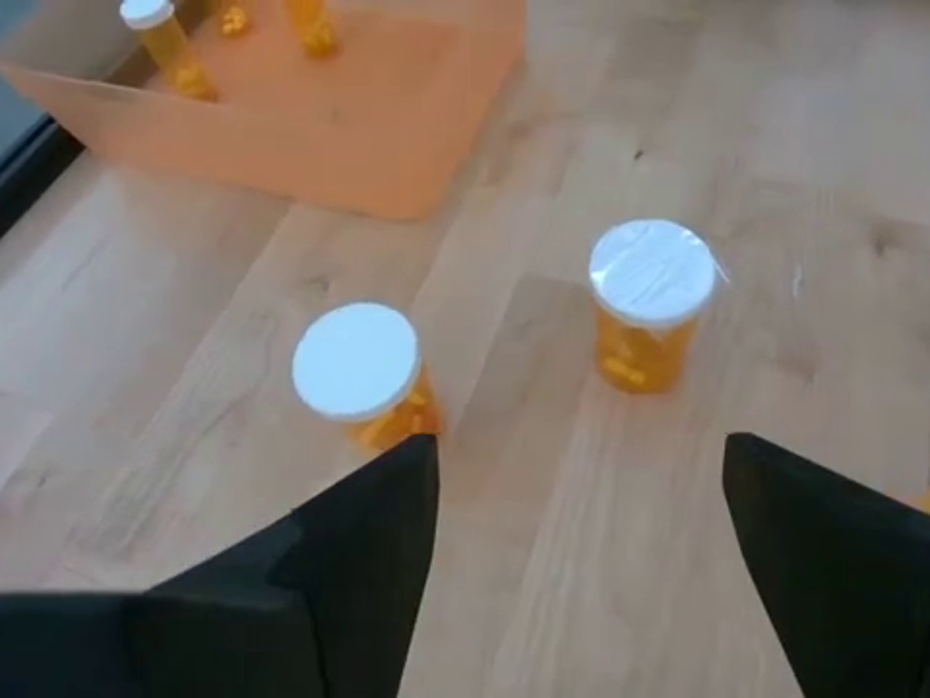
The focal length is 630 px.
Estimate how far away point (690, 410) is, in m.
0.266
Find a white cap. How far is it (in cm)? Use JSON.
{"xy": [357, 351], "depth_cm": 21.8}
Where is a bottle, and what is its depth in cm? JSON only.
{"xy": [653, 264], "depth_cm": 22.5}
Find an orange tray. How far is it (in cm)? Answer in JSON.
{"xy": [340, 132], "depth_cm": 28.5}
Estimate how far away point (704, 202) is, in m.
0.321
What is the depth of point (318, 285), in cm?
31.7
